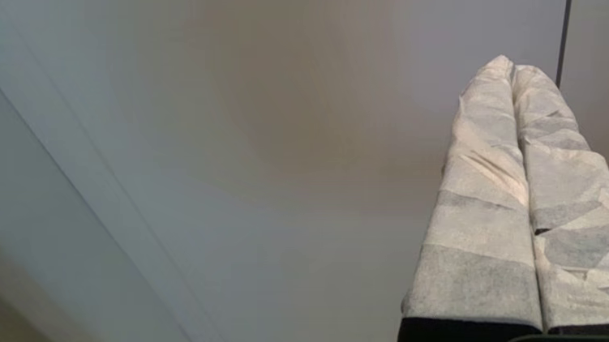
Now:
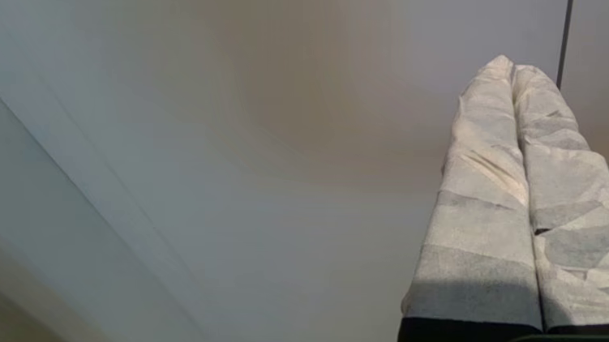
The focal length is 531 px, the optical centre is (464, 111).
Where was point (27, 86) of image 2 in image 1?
[42, 93]
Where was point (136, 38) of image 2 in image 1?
[150, 48]
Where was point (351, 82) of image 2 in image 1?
[355, 94]
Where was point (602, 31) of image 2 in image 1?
[597, 47]
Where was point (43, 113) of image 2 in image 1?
[55, 120]
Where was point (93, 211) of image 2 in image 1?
[97, 221]
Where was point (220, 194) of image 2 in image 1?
[223, 204]
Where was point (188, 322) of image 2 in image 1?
[184, 337]
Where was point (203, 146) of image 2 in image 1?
[209, 156]
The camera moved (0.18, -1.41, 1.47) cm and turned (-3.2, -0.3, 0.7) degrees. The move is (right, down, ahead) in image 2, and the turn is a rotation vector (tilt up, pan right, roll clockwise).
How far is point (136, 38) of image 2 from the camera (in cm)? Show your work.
Same point in image 1: (150, 48)
Lens distortion: small
With the camera's turn undone = (150, 48) rotated by (3.2, 0.3, -0.7) degrees = (150, 22)
Shift in y = 22 - 38 = -16 px
Pixels from centre = 22 - 111 = -89 px
Depth = (focal length * move down - pixels from centre * move ahead) / shift = (531 * (-1.41) - (-89) * 1.47) / (-16) = (-748.71 - (-130.83)) / (-16) = -617.88 / (-16) = 38.6 cm
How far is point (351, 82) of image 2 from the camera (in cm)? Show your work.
Same point in image 1: (355, 94)
Lens distortion: small
With the camera's turn undone = (355, 94) rotated by (3.2, 0.3, -0.7) degrees = (357, 66)
Shift in y = 66 - 82 = -16 px
Pixels from centre = 66 - 111 = -45 px
Depth = (focal length * move down - pixels from centre * move ahead) / shift = (531 * (-1.41) - (-45) * 1.47) / (-16) = (-748.71 - (-66.15)) / (-16) = -682.56 / (-16) = 42.7 cm
